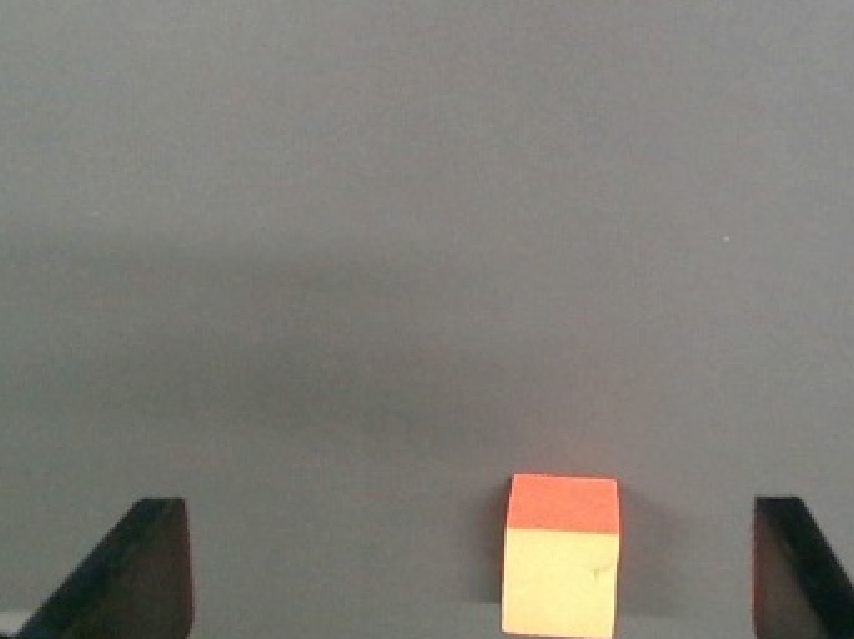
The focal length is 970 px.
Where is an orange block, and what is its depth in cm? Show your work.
Location: (563, 537)
Opposite edges: (557, 634), (565, 477)
Apparent size = sqrt((565 - 557)^2 + (634 - 477)^2) = 157 px
Real size ≈ 8.2 cm
Distance from the camera = focal length * real size / apparent size = 970 * 8.2 / 157 = 50.7 cm
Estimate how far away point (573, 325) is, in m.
0.54
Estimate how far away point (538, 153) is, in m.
0.52
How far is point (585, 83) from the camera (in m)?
0.52
